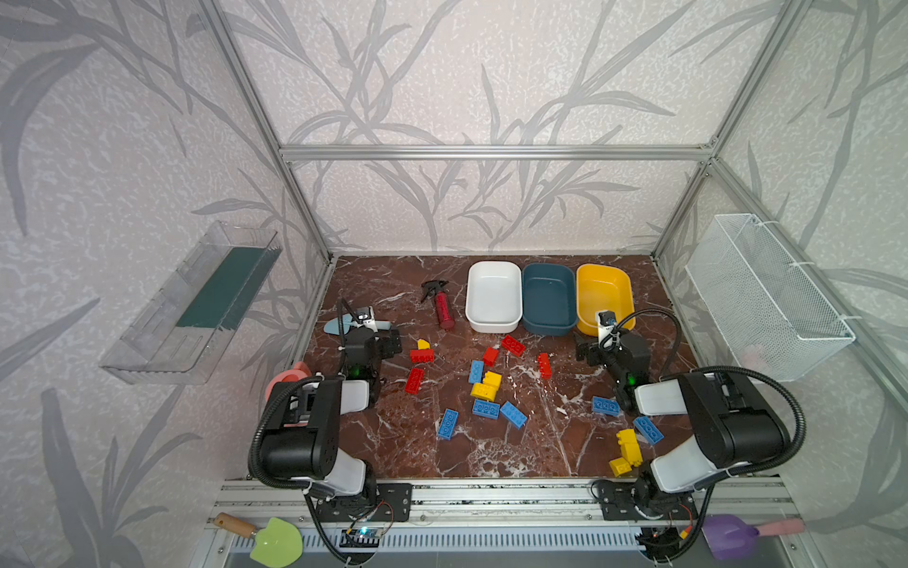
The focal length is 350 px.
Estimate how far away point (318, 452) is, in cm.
44.3
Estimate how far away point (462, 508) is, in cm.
75.2
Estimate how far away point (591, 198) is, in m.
1.108
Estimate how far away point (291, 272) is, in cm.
106.6
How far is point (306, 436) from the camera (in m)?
0.460
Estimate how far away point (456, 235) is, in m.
1.219
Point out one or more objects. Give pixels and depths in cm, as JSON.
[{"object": "red brick", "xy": [508, 343], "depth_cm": 98.4}, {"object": "yellow curved brick", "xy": [487, 392], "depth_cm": 89.5}, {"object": "red brick", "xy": [544, 362], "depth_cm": 93.7}, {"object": "yellow square brick", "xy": [490, 377], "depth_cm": 90.7}, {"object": "blue brick", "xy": [517, 418], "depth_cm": 85.6}, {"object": "purple toy shovel", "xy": [728, 536], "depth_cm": 70.3}]
